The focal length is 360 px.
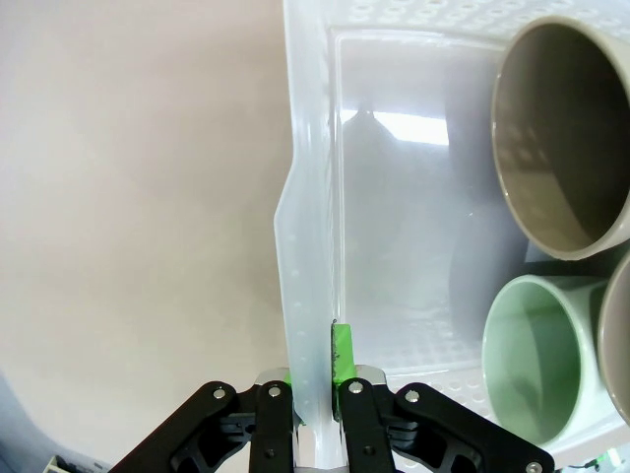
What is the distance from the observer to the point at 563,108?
0.466ft

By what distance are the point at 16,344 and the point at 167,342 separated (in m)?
0.185

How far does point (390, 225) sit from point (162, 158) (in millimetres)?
127

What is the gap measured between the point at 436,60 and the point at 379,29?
3.5cm

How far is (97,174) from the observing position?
17.3cm

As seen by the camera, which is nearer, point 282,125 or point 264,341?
point 282,125

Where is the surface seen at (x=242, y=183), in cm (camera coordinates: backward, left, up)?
(-17.3, 3.6, 2.9)

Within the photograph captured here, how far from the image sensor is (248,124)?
161 mm

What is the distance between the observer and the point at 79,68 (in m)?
0.149

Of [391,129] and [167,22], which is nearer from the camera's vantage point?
[167,22]

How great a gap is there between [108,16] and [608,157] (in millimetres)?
280

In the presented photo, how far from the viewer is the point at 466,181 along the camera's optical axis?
186 millimetres

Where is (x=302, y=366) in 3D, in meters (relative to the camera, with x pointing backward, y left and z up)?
(-0.114, 0.004, -0.041)

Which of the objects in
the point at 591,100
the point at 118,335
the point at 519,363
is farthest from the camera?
the point at 118,335

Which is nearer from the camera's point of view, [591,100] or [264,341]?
[591,100]

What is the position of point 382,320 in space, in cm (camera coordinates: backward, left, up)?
(-21.5, -4.2, -4.9)

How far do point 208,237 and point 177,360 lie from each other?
3.84 inches

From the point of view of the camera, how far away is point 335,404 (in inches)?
4.60

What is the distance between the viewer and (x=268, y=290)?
196mm

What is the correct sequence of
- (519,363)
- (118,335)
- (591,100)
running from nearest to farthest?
1. (591,100)
2. (519,363)
3. (118,335)

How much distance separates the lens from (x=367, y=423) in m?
0.094

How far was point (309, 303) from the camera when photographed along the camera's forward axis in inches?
4.41

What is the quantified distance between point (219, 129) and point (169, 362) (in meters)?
0.160
